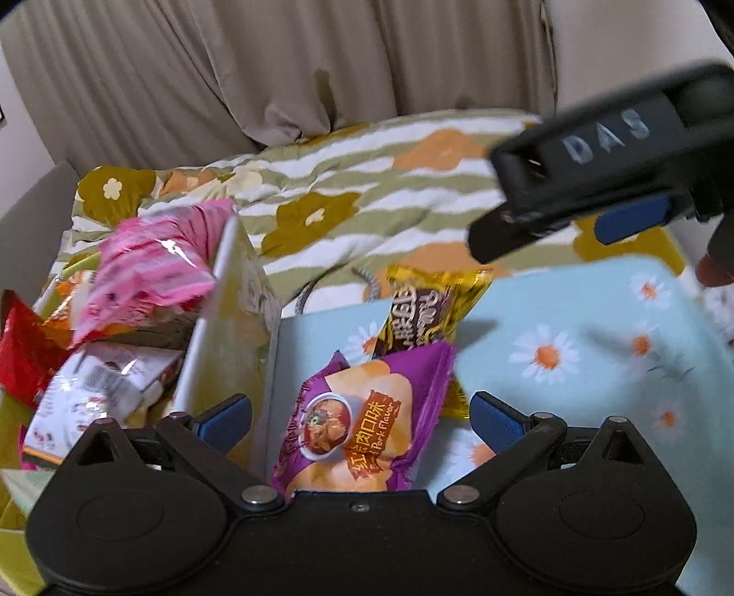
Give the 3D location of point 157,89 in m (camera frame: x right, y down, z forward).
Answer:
(-0.809, -0.899, 0.930)

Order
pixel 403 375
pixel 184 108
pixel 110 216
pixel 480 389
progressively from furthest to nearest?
pixel 184 108 > pixel 110 216 > pixel 480 389 > pixel 403 375

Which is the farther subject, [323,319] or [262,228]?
[262,228]

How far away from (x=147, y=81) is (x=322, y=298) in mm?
1215

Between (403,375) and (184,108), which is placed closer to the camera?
(403,375)

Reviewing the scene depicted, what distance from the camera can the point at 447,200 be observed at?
70.5cm

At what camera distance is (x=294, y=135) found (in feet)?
3.54

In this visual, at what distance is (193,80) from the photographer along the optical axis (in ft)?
3.06

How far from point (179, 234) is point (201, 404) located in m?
0.10

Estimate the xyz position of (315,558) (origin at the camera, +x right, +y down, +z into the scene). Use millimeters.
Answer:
(-8, 38, 44)

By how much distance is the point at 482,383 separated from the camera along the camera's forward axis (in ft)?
0.81

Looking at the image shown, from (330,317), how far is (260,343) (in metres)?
0.08

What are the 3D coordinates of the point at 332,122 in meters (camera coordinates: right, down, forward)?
(-0.116, -0.751, 1.154)

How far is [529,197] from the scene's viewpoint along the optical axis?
0.07m

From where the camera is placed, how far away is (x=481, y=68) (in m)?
0.98

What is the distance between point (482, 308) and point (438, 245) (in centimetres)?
35.5

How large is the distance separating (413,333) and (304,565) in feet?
0.62

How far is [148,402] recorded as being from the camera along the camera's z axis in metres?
0.17

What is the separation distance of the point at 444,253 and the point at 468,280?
1.280 feet

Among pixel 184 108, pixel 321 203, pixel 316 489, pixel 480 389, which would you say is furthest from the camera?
pixel 184 108

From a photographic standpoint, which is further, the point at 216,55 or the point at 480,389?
the point at 216,55

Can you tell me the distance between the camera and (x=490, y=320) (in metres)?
0.28

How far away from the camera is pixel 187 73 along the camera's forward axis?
90.3cm
